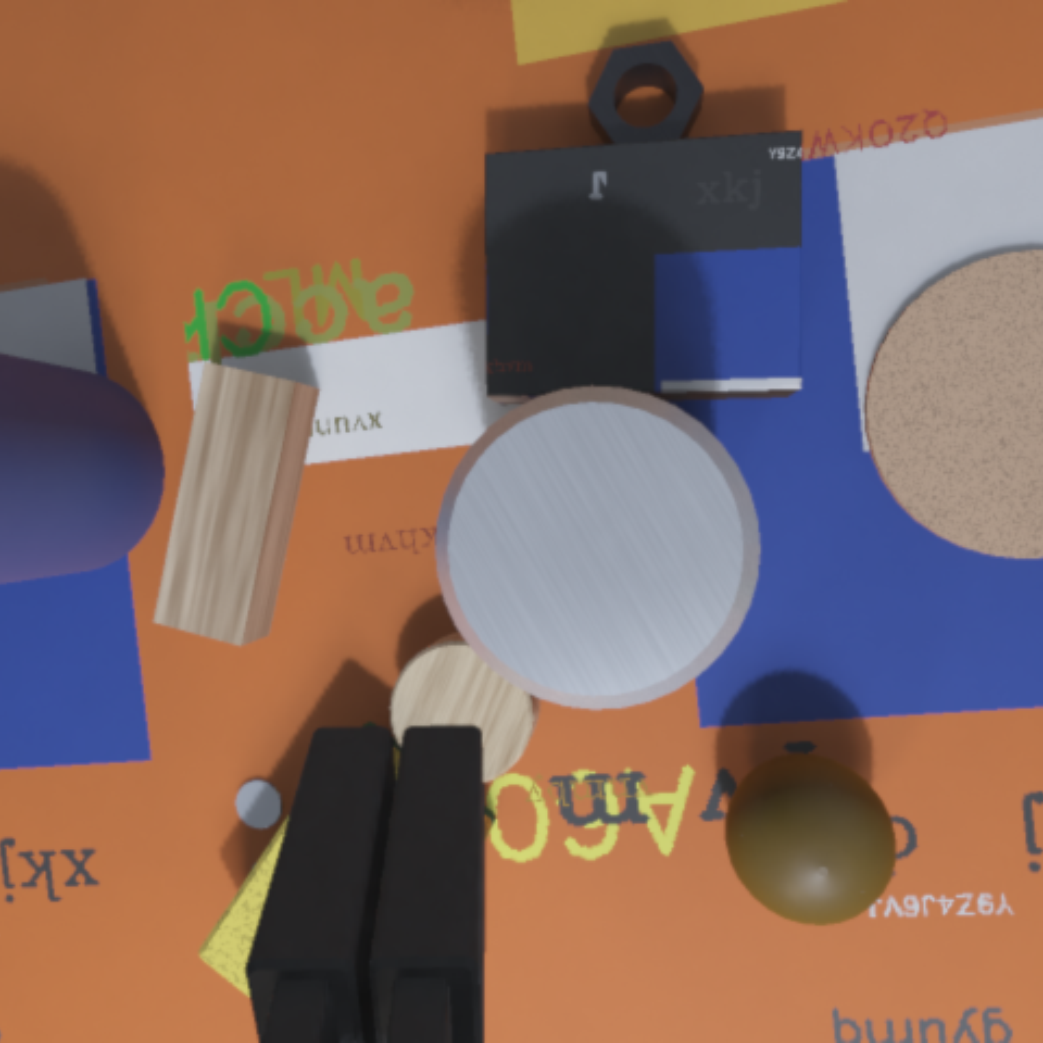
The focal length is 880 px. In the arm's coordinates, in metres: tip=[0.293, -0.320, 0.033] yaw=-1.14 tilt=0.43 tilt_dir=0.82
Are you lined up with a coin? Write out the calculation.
Coin: pixel (259, 802)
Going straight down, the gripper lands at: (542, 621)
Offset right in the picture ~ -0.121 m
Offset up in the picture ~ -0.085 m
Picture right, in the arm's axes = (cos(yaw), sin(yaw)) = (cos(-1.14), sin(-1.14)) = (0.418, -0.909)
Picture up, in the arm's axes = (-sin(yaw), cos(yaw)) = (0.909, 0.418)
Move = offset right * picture right + offset up * picture up = -0.121 * (0.418, -0.909) + (-0.085) * (0.909, 0.418) = (-0.128, 0.074) m
New position = tip + move = (0.293, -0.320) + (-0.128, 0.074) = (0.165, -0.246) m
Length of the move = sqrt((-0.128)**2 + 0.074**2) = 0.148 m
Lined up (within 0.02 m)? 0.148 >= 0.02, so no
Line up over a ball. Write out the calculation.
Ball: pixel (809, 839)
Going straight down, the gripper lands at: (542, 621)
Offset right in the picture ~ 0.069 m
Offset up in the picture ~ -0.071 m
Picture right, in the arm's axes = (cos(yaw), sin(yaw)) = (cos(-1.14), sin(-1.14)) = (0.418, -0.909)
Picture up, in the arm's axes = (-sin(yaw), cos(yaw)) = (0.909, 0.418)
Move = offset right * picture right + offset up * picture up = 0.069 * (0.418, -0.909) + (-0.071) * (0.909, 0.418) = (-0.036, -0.092) m
New position = tip + move = (0.293, -0.320) + (-0.036, -0.092) = (0.257, -0.412) m
Length of the move = sqrt((-0.036)**2 + (-0.092)**2) = 0.099 m
Already lined up (within 0.02 m)? 0.099 >= 0.02, so no
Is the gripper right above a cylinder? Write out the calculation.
Cylinder: pixel (466, 698)
Going straight down, the gripper lands at: (542, 621)
Offset right in the picture ~ -0.037 m
Offset up in the picture ~ -0.039 m
Picture right, in the arm's axes = (cos(yaw), sin(yaw)) = (cos(-1.14), sin(-1.14)) = (0.418, -0.909)
Picture up, in the arm's axes = (-sin(yaw), cos(yaw)) = (0.909, 0.418)
Move = offset right * picture right + offset up * picture up = -0.037 * (0.418, -0.909) + (-0.039) * (0.909, 0.418) = (-0.051, 0.017) m
New position = tip + move = (0.293, -0.320) + (-0.051, 0.017) = (0.242, -0.303) m
Length of the move = sqrt((-0.051)**2 + 0.017**2) = 0.054 m
Lined up (within 0.02 m)? 0.054 >= 0.02, so no
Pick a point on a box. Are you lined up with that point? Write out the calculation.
Box: pixel (646, 268)
Going straight down, the gripper lands at: (542, 621)
Offset right in the picture ~ 0.024 m
Offset up in the picture ~ 0.098 m
Picture right, in the arm's axes = (cos(yaw), sin(yaw)) = (cos(-1.14), sin(-1.14)) = (0.418, -0.909)
Picture up, in the arm's axes = (-sin(yaw), cos(yaw)) = (0.909, 0.418)
Move = offset right * picture right + offset up * picture up = 0.024 * (0.418, -0.909) + 0.098 * (0.909, 0.418) = (0.099, 0.019) m
New position = tip + move = (0.293, -0.320) + (0.099, 0.019) = (0.392, -0.301) m
Length of the move = sqrt(0.099**2 + 0.019**2) = 0.101 m
Lined up (within 0.02 m)? 0.101 >= 0.02, so no
